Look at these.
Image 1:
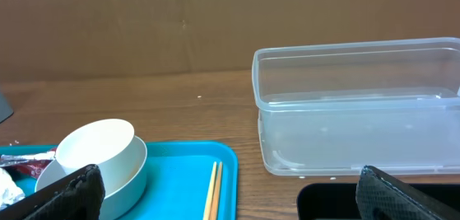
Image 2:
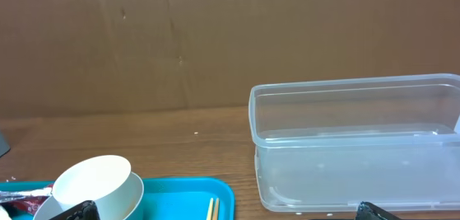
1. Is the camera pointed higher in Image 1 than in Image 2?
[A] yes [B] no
B
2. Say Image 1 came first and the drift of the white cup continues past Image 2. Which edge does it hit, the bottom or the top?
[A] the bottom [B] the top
A
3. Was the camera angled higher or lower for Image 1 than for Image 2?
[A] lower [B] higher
A
